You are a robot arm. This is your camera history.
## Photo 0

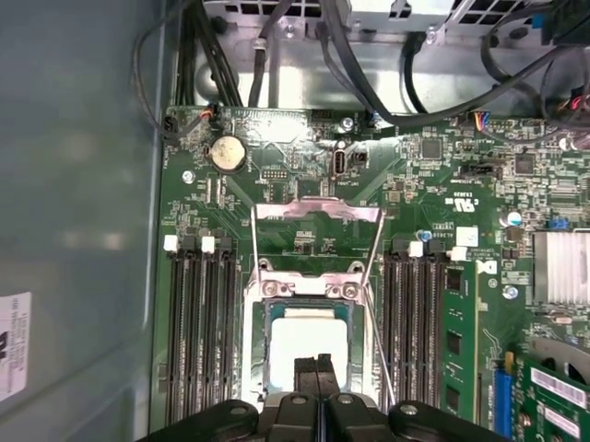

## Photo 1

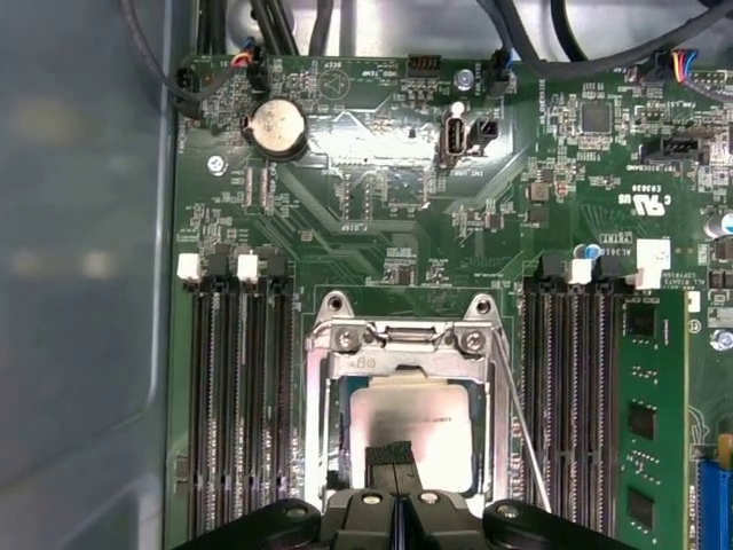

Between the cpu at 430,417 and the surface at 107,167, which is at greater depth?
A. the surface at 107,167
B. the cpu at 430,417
B. the cpu at 430,417
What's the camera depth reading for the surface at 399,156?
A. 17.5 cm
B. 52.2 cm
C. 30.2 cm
A. 17.5 cm
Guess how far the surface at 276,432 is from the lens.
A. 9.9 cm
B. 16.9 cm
B. 16.9 cm
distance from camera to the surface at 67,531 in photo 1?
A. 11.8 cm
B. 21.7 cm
A. 11.8 cm
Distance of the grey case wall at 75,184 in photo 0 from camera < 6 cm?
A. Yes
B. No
B. No
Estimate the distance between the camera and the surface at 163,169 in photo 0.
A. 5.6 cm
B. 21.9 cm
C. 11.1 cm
B. 21.9 cm
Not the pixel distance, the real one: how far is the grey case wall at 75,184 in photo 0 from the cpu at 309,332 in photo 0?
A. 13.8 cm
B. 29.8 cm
A. 13.8 cm
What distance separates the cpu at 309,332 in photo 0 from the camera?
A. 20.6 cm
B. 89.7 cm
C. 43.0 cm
A. 20.6 cm
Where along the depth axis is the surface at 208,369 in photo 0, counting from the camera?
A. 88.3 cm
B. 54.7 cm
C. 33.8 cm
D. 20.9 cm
D. 20.9 cm
